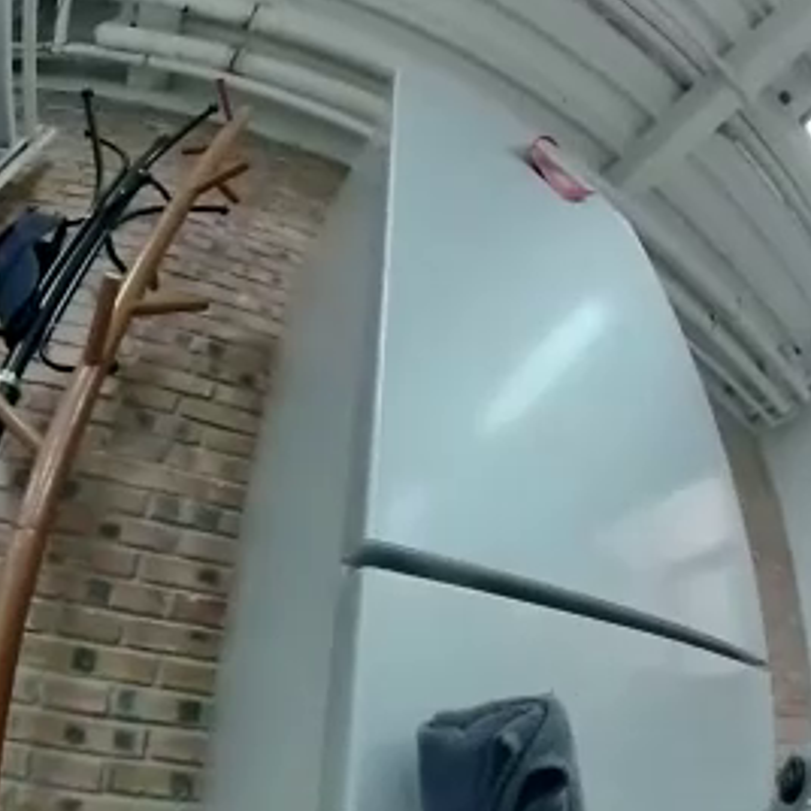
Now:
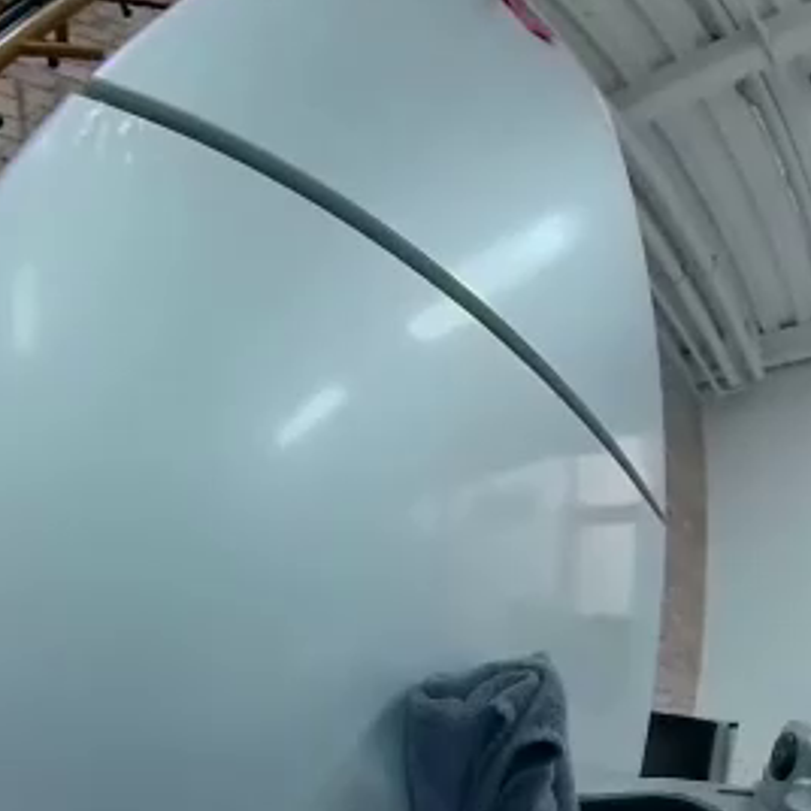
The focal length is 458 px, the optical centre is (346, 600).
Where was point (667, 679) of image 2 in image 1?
[785, 729]
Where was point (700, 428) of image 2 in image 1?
[763, 462]
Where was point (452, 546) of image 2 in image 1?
[641, 809]
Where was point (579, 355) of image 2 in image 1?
[694, 588]
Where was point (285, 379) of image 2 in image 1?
hidden
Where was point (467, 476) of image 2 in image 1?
[645, 756]
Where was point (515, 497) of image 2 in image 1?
[672, 749]
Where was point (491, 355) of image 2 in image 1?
[647, 651]
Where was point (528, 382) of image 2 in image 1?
[669, 652]
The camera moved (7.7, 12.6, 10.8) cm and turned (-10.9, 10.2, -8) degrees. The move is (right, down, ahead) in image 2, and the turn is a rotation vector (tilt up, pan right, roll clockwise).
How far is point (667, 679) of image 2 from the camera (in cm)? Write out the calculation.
Same point in image 1: (785, 729)
Lens distortion: too large to triangulate
Depth ≈ 196.1 cm
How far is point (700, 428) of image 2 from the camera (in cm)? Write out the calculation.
Same point in image 1: (763, 462)
Lens distortion: too large to triangulate
Depth ≈ 247.0 cm
